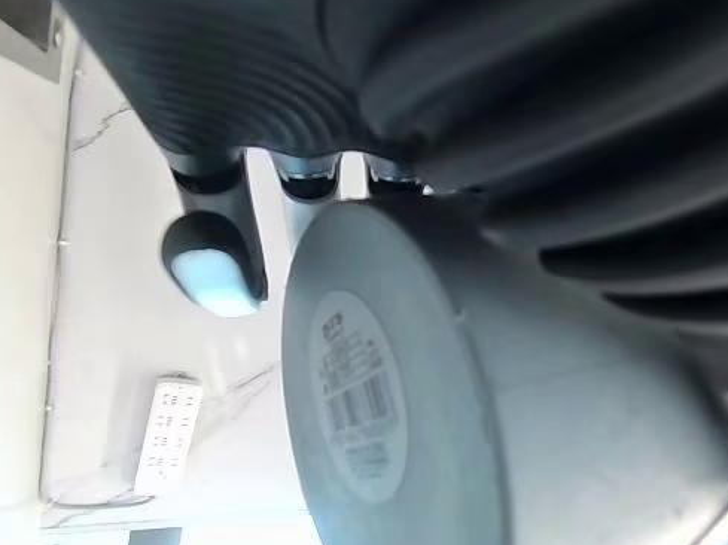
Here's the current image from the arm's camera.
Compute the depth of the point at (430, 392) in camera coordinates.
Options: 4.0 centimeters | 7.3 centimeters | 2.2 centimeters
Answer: 7.3 centimeters
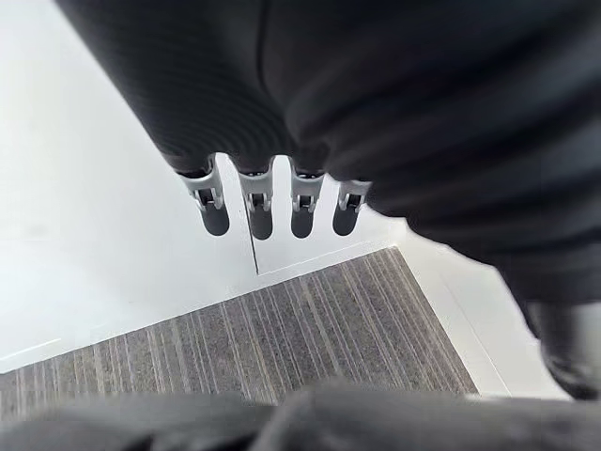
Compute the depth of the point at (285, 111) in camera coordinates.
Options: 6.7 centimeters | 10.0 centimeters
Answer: 6.7 centimeters
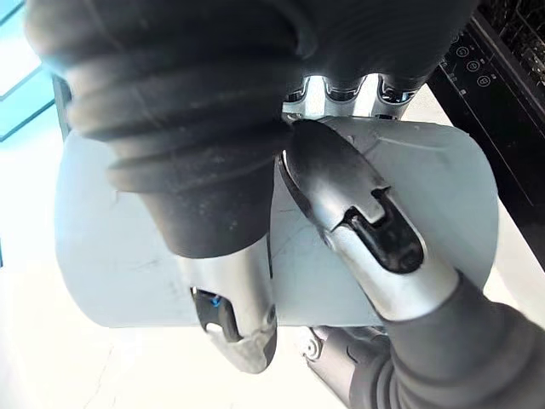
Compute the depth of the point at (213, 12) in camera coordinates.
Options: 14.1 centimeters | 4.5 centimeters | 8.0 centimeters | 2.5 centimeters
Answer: 4.5 centimeters
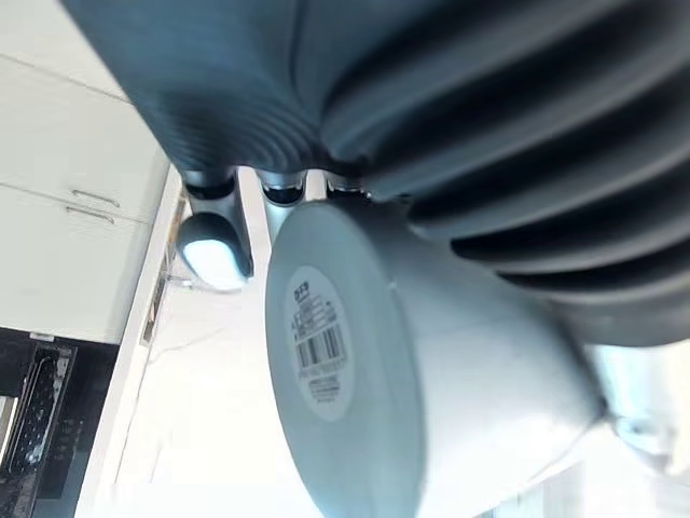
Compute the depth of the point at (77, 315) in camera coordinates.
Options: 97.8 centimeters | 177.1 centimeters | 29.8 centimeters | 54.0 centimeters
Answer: 97.8 centimeters
